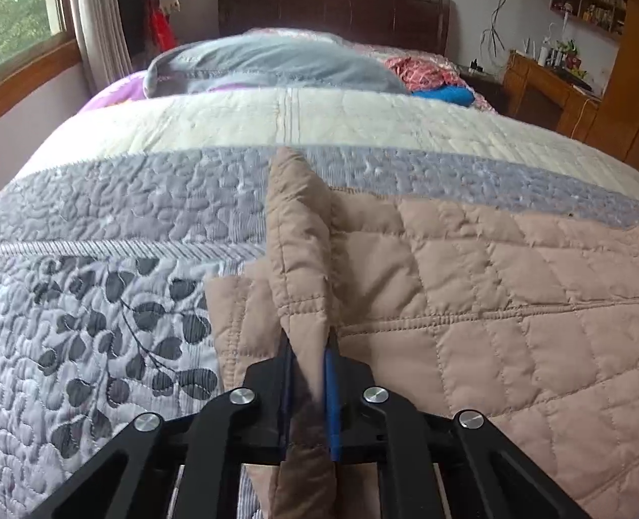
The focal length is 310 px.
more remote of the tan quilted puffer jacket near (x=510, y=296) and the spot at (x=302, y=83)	spot at (x=302, y=83)
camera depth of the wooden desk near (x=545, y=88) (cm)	167.5
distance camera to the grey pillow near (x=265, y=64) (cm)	64.7
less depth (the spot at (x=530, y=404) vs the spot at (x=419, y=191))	spot at (x=530, y=404)
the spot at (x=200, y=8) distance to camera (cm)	166.5
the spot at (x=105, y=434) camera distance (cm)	13.2
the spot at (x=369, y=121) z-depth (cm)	38.8
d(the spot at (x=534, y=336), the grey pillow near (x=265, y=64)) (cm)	76.9
